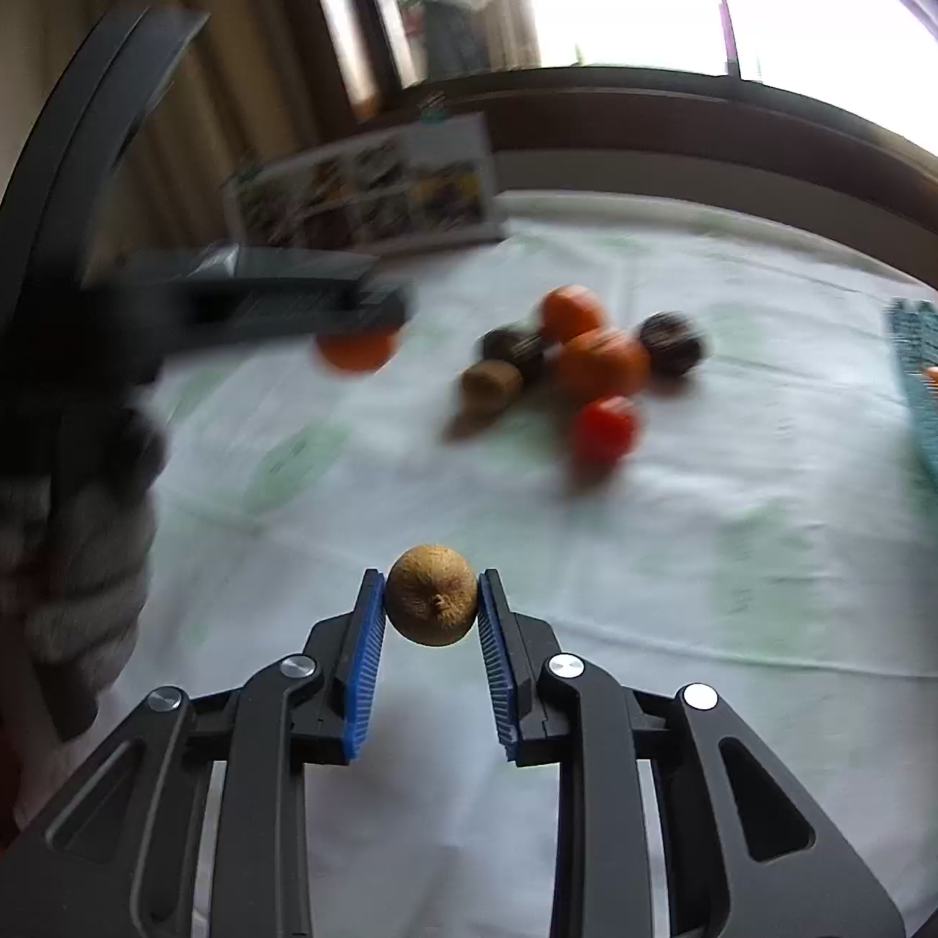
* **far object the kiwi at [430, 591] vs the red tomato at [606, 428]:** red tomato
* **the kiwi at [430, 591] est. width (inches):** 1
